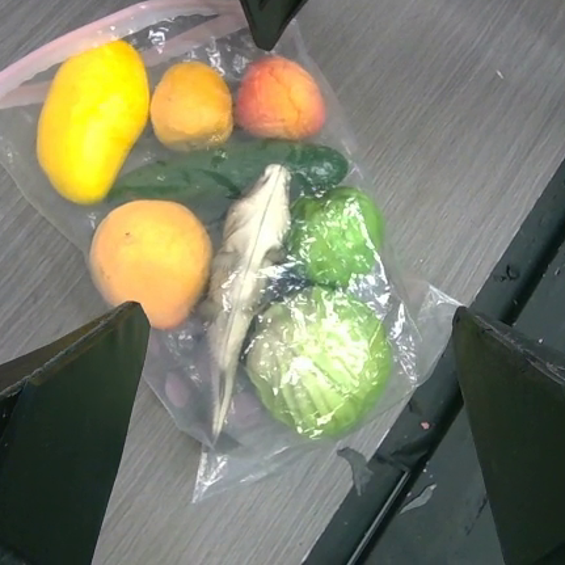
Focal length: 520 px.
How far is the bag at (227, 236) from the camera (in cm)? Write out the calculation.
Actual span ≈ 32.5 cm
Opposite edges: (100, 19), (344, 434)
Span in the image = √((344 − 100)² + (434 − 19)²) = 481 px
Distance = focal length × actual span / span in the image = 520 × 32.5 / 481 = 35.1 cm
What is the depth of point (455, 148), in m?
0.449
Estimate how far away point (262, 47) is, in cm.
37.1
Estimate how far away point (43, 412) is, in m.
0.090
